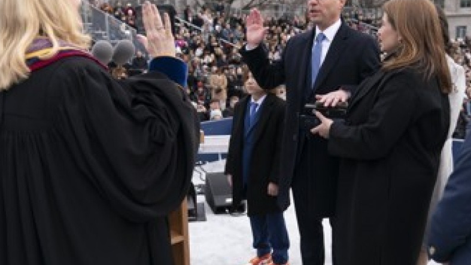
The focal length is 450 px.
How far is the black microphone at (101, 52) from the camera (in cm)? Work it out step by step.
Edge pixels: (105, 40), (105, 65)
True span parallel to the image plane ~ 11.6 cm
Apparent span = 65 - 40 = 25 px
Depth = focal length * true span / apparent span = 450 * 11.6 / 25 = 208.8 cm
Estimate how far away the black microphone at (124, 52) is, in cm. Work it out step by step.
Edge pixels: (122, 40), (122, 65)
True span parallel to the image plane ~ 12.1 cm
Apparent span = 65 - 40 = 25 px
Depth = focal length * true span / apparent span = 450 * 12.1 / 25 = 217.8 cm
